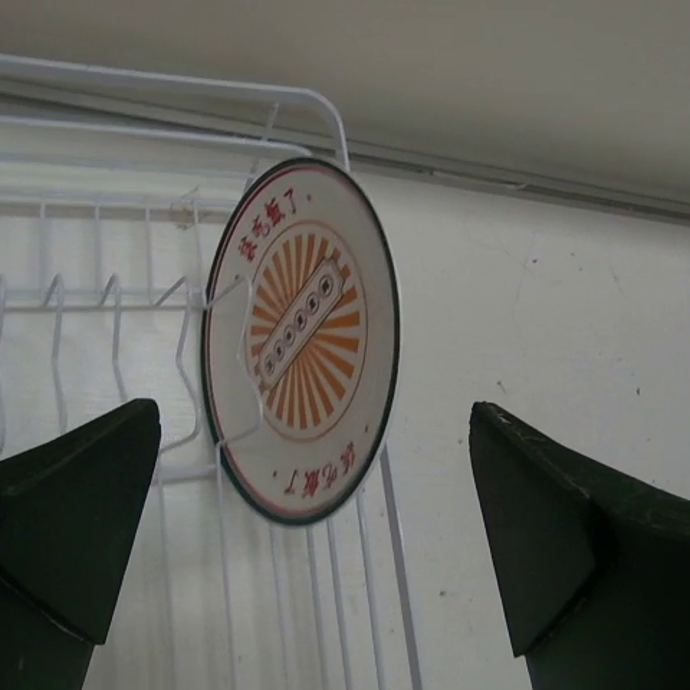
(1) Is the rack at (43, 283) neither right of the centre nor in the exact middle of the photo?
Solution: Yes
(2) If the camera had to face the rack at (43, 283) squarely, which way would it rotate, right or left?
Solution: Left
